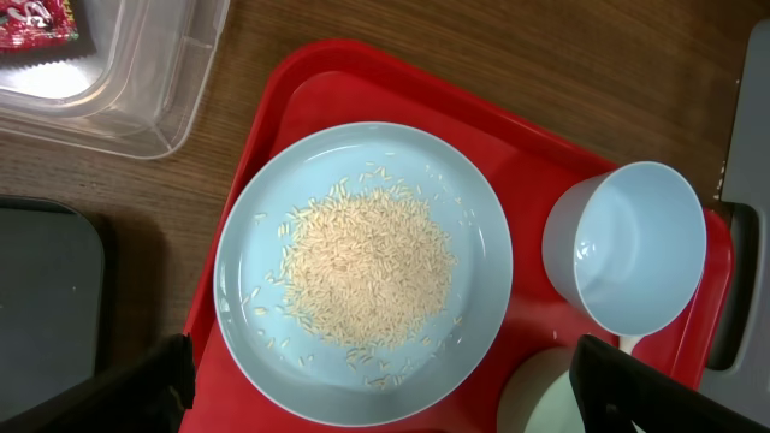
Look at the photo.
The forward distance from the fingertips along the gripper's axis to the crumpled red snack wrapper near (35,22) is 13.5 cm.
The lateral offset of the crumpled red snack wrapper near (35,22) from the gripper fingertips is 16.6 cm to the left.
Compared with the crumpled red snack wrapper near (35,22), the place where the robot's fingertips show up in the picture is lower.
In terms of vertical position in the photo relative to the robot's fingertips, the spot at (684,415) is further down.
